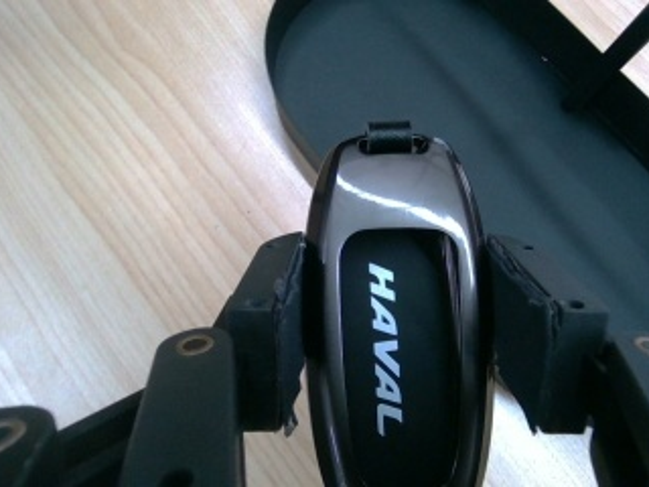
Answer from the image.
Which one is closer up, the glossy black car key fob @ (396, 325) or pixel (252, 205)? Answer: The glossy black car key fob @ (396, 325).
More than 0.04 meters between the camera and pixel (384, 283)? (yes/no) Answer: Yes.
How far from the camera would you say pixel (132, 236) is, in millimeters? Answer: 236 millimeters.
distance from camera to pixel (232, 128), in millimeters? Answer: 249 millimeters.
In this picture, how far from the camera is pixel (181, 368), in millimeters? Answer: 64 millimeters.
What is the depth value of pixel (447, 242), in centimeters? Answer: 8.8 centimeters.
